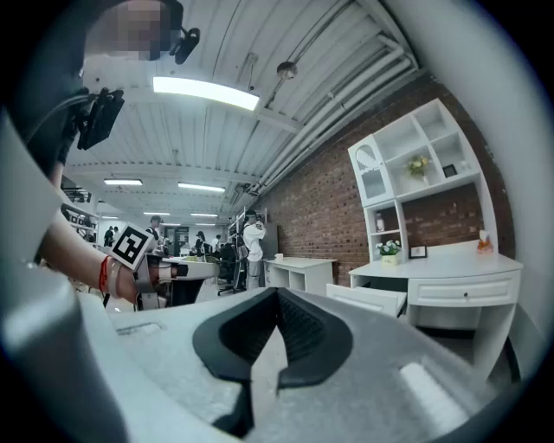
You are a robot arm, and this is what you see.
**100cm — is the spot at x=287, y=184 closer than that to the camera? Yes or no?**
No.

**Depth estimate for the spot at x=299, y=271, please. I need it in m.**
1.389m.

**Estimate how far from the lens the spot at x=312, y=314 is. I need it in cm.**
6.7cm.

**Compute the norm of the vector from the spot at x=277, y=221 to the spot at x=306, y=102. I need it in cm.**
237.5cm.

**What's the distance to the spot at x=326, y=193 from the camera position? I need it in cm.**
183.5cm.

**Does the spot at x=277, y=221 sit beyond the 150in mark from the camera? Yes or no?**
No.

